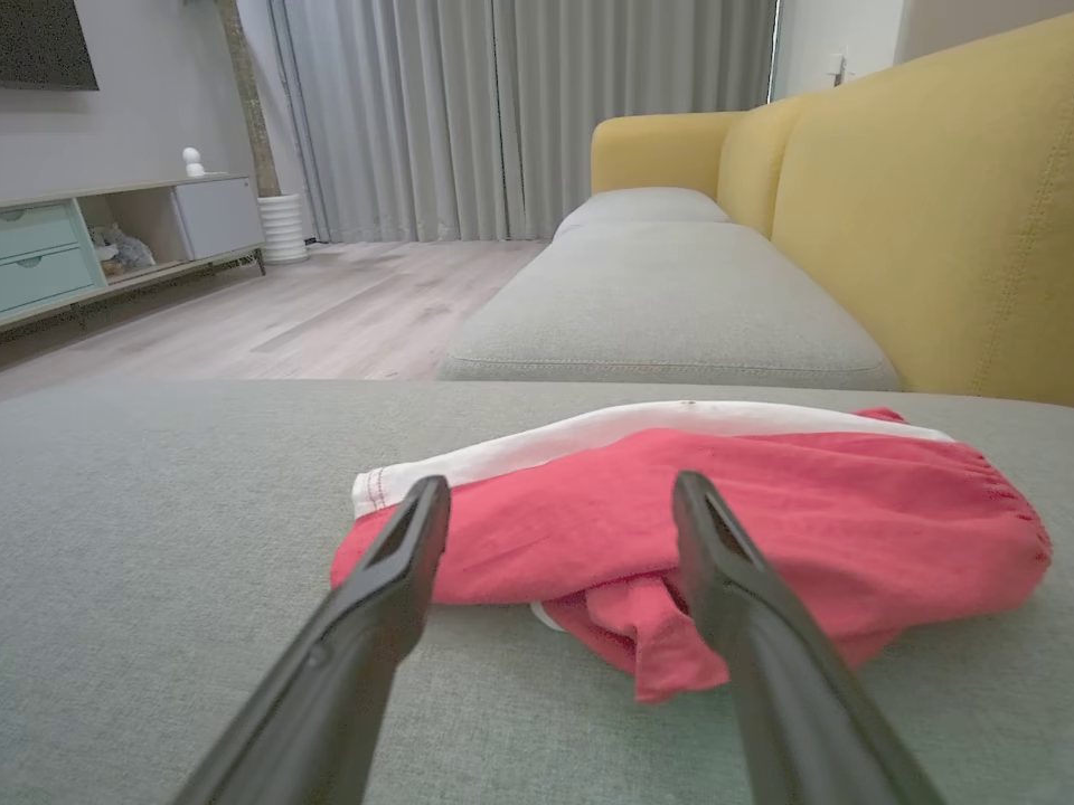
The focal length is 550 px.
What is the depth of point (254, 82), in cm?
289.8
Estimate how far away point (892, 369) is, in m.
0.630
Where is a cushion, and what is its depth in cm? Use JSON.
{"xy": [655, 303], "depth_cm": 72.4}
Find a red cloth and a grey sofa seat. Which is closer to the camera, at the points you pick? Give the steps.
Red cloth: pixel (897, 532), depth ≈ 18.8 cm
Grey sofa seat: pixel (77, 596), depth ≈ 25.4 cm
Comparison: 18.8 < 25.4
Closer to the camera: red cloth
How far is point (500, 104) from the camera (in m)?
3.299
